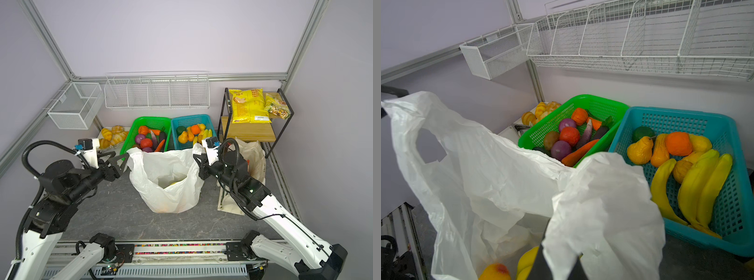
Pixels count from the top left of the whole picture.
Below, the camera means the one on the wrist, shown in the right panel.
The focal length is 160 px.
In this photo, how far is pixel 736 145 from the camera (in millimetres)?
396

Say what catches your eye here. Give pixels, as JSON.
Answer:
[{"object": "yellow-orange fruit", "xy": [494, 274]}]

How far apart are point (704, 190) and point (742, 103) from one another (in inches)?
9.40

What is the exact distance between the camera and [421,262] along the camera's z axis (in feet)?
1.405

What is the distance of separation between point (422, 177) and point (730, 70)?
1.586 ft

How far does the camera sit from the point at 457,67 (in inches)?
22.74

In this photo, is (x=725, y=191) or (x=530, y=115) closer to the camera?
(x=725, y=191)

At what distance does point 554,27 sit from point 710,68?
51.2 cm

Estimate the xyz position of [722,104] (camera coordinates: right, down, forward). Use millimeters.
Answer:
(408, -90, 461)

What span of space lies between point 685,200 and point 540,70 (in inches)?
29.54

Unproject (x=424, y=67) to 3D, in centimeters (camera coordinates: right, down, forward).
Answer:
(-46.9, -22.3, 49.4)

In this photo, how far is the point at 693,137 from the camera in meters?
0.489

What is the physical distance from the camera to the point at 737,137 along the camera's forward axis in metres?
0.410

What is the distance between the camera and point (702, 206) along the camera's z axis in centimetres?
37.8

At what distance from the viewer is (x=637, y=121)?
1.898 ft

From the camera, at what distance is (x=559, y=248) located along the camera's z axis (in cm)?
7.1

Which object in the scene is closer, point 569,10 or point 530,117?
point 569,10

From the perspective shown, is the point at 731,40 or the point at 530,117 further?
the point at 530,117
